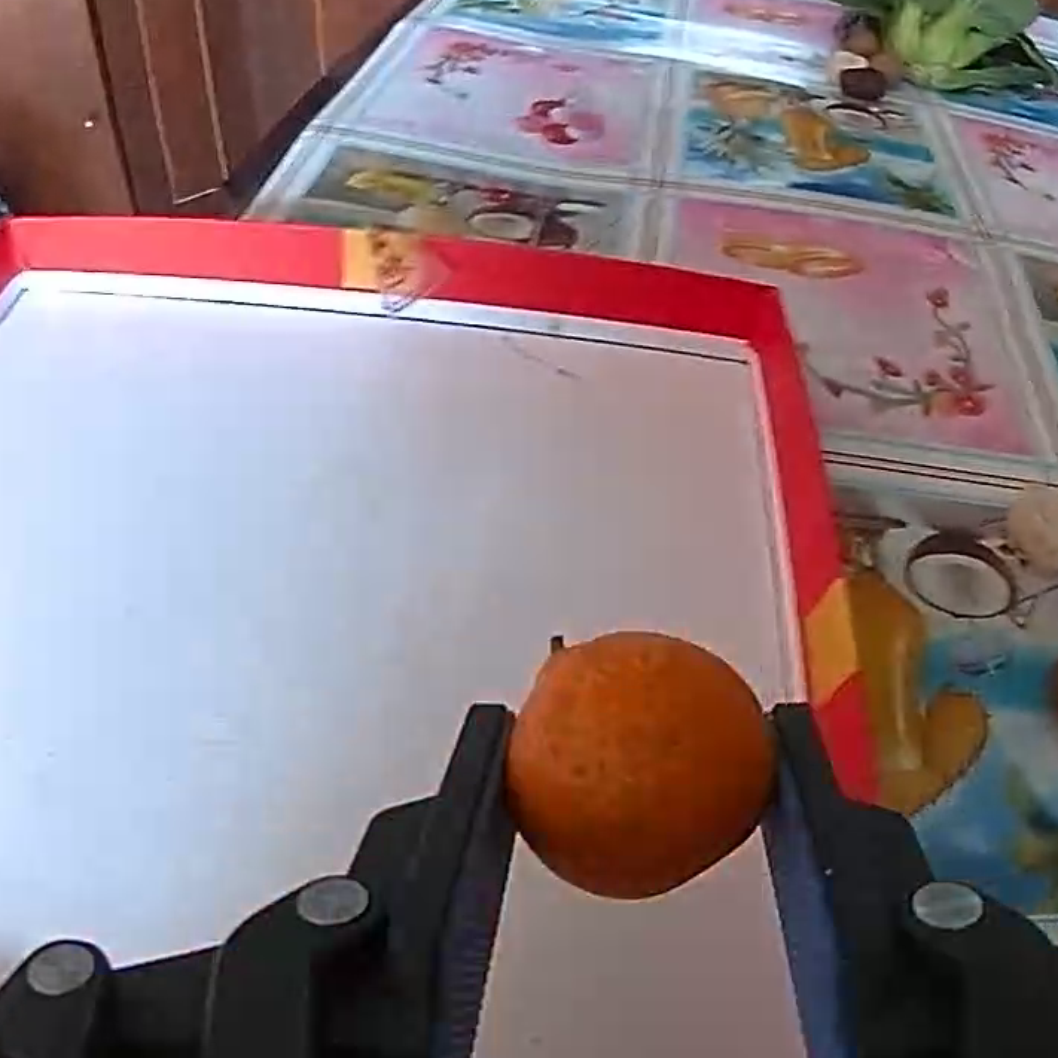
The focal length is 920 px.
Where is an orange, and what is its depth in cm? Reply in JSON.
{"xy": [639, 768], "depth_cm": 9.9}
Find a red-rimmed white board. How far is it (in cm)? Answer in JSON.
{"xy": [159, 573], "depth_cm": 20.1}
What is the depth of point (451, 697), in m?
0.194
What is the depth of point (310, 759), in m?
0.178
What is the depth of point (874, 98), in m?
0.455
